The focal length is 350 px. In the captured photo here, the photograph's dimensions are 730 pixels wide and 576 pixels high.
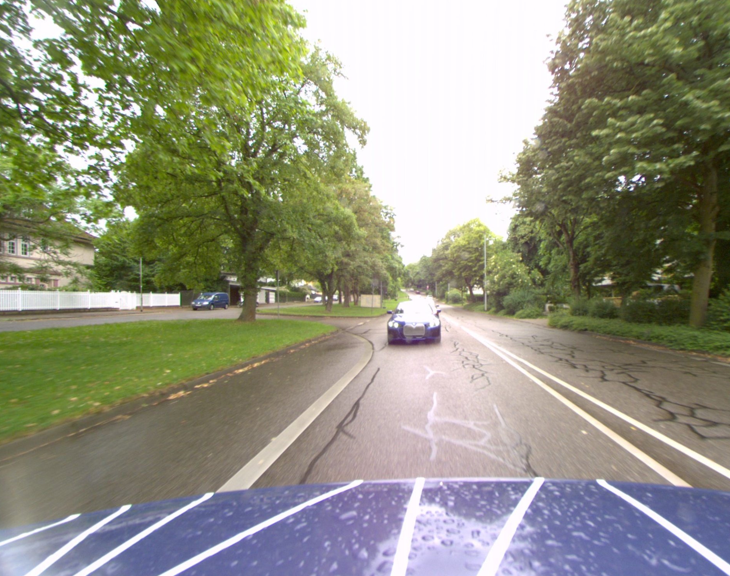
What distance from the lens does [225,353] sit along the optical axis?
10.6m

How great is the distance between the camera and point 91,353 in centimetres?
990

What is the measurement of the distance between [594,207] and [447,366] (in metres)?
5.70

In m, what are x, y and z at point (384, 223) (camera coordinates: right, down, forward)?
(2.04, -5.82, 32.17)

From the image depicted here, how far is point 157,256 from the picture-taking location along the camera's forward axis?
20276 mm

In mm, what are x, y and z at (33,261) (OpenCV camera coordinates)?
(-27062, -2085, 34613)

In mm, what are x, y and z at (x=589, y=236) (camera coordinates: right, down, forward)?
(16445, -3831, 23506)

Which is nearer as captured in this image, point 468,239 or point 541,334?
point 541,334

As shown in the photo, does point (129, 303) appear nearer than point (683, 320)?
No

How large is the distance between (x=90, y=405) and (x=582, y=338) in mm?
14478

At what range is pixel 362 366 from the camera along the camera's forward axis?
28.7 feet

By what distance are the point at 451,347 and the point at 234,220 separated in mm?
11310

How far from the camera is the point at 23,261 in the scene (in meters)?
33.8

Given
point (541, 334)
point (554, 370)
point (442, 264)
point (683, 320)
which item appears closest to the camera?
point (554, 370)

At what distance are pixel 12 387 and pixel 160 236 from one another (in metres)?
11.6

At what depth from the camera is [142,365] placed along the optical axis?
8838 millimetres

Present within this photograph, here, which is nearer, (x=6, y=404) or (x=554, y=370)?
(x=6, y=404)

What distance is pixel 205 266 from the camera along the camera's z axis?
20.7m

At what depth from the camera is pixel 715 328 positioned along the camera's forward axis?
8486mm

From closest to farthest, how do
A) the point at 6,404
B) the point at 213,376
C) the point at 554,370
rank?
the point at 6,404, the point at 554,370, the point at 213,376

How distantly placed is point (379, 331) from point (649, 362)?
1197 centimetres

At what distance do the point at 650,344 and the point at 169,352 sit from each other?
14515mm

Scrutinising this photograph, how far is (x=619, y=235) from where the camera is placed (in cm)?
1346
